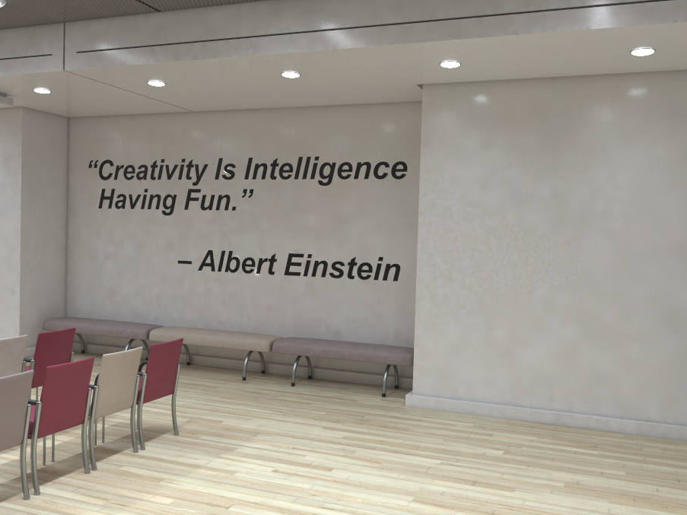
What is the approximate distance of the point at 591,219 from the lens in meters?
6.66

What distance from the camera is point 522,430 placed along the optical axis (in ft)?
21.5

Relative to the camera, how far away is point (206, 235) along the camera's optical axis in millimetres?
9361

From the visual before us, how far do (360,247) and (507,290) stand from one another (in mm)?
2178

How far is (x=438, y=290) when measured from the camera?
7263 mm

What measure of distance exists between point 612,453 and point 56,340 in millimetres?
5142

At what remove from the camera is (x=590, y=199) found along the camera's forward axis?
6662 millimetres

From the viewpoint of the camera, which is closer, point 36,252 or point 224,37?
point 224,37

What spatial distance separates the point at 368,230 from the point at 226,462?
3.84m

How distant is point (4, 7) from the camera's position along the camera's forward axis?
6.77 metres

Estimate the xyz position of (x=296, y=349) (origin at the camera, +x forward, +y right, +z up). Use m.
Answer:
(8.22, -0.57, -1.12)

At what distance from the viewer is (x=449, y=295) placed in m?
7.22

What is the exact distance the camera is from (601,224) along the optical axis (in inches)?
261

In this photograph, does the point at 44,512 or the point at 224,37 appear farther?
the point at 224,37

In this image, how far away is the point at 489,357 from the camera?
707 cm

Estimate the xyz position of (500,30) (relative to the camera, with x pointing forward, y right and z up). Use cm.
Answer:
(547, 127, 184)

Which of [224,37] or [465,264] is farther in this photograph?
[465,264]

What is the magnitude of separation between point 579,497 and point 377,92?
4.81 meters

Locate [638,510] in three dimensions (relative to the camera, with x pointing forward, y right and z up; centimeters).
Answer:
(462, 205, -176)

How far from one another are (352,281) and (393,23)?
11.8ft

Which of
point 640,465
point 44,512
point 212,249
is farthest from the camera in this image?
point 212,249

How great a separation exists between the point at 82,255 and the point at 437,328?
578 centimetres

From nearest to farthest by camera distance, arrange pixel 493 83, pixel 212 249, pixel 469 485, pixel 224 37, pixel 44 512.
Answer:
pixel 44 512 < pixel 469 485 < pixel 224 37 < pixel 493 83 < pixel 212 249
